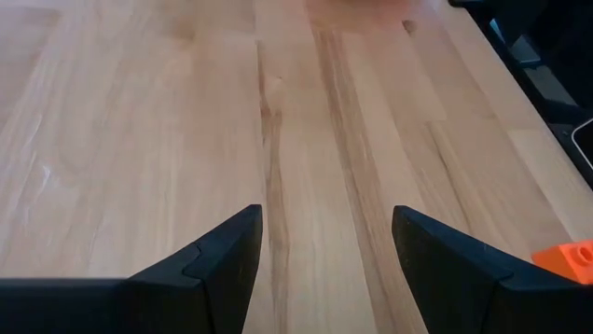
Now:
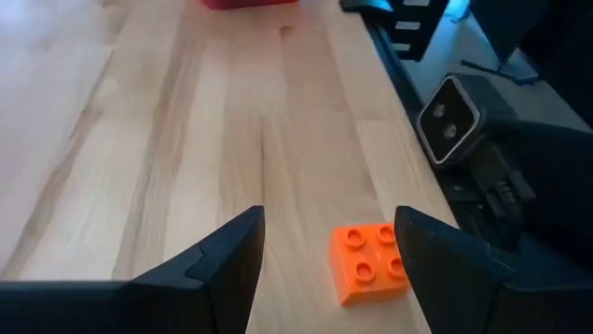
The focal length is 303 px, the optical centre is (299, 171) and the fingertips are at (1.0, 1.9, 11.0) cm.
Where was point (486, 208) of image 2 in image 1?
out of view
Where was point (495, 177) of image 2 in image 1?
out of view
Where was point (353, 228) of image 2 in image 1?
[581, 245]
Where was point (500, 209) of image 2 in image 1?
out of view
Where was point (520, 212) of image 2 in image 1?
out of view
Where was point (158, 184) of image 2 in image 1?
[368, 196]
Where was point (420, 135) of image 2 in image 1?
[567, 148]
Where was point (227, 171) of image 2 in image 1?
[422, 181]
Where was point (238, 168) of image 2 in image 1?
[429, 178]
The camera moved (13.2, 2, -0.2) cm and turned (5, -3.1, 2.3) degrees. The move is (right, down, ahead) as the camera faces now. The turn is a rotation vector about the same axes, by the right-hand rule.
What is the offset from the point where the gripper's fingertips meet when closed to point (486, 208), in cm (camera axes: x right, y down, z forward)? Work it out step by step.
In image 1: out of view, so can't triangulate
Depth ≈ 17.9 cm
Right of the camera = (x − centre x) × depth / focal length = (486 − 299) × 17.9 / 303 = 11.0 cm
Down from the camera = (y − centre y) × depth / focal length = (208 − 171) × 17.9 / 303 = 2.2 cm
Offset = (right, down, depth) − fingertips = (11.0, 2.2, 17.9) − (1.0, 1.9, 11.0) = (10.0, 0.3, 6.9) cm
Is that point where the fingertips would close? no
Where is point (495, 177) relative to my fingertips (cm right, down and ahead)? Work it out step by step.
In image 1: out of view, so can't triangulate
Depth ≈ 16.6 cm
Right of the camera = (x − centre x) × depth / focal length = (495 − 299) × 16.6 / 303 = 10.7 cm
Down from the camera = (y − centre y) × depth / focal length = (177 − 171) × 16.6 / 303 = 0.3 cm
Offset = (right, down, depth) − fingertips = (10.7, 0.3, 16.6) − (1.0, 1.9, 11.0) = (9.7, -1.6, 5.6) cm
Is that point where the fingertips would close? no
